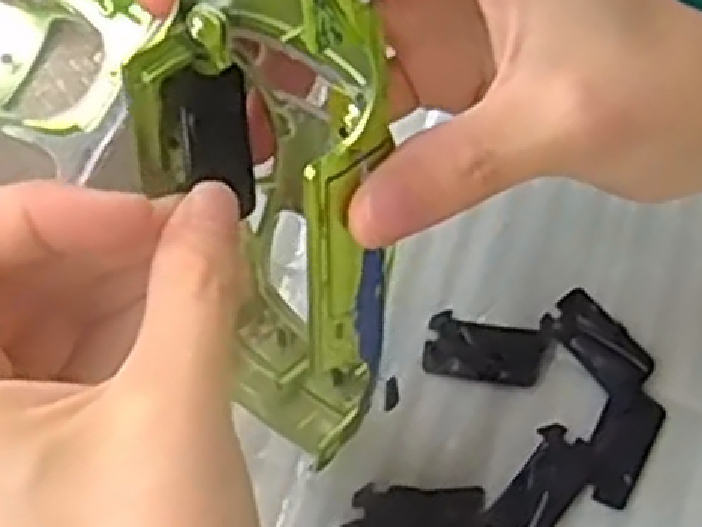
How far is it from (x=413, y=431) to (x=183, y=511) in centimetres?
11.7

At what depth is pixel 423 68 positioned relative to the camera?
273 millimetres

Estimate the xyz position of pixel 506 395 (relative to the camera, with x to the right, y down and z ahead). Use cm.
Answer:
(4.3, 3.6, 30.9)

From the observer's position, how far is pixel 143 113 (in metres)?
0.230

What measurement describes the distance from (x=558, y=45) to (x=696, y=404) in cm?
13.0

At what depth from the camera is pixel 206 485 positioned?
0.204 m

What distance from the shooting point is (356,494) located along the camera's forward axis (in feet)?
0.993

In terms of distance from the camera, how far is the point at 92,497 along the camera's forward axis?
19.8cm

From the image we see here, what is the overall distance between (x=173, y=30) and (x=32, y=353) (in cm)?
7.4

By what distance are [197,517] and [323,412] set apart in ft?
0.238

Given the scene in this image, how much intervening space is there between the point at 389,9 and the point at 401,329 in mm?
94

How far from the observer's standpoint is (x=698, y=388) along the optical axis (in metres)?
0.310

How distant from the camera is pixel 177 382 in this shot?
208mm

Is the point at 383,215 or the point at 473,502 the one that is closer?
the point at 383,215

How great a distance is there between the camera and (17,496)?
0.195m

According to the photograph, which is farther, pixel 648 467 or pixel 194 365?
pixel 648 467

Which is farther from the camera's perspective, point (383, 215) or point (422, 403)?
point (422, 403)

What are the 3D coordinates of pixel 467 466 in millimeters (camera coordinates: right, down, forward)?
(32, 55, 303)

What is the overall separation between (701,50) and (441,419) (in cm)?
12.5

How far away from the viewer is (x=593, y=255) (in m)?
0.323

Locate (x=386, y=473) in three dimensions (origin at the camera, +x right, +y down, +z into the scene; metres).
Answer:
(0.010, 0.057, 0.305)
